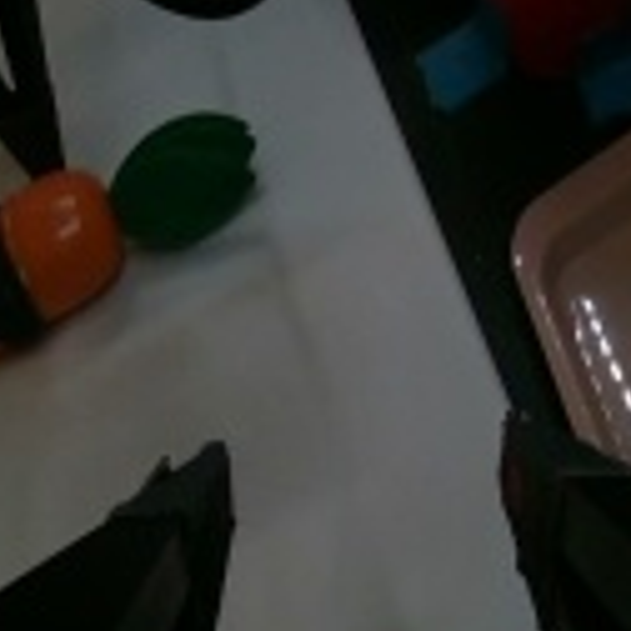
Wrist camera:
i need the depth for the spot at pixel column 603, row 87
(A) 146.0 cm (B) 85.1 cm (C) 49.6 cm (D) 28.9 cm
D
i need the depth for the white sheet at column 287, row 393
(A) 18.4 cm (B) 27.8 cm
B
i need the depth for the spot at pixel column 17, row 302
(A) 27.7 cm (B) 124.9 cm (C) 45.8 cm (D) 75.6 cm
A
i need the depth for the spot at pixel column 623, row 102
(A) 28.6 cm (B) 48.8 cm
A
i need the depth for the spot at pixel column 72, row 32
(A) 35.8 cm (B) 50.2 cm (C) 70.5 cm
A
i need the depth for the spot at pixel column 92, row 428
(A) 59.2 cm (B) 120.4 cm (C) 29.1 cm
C
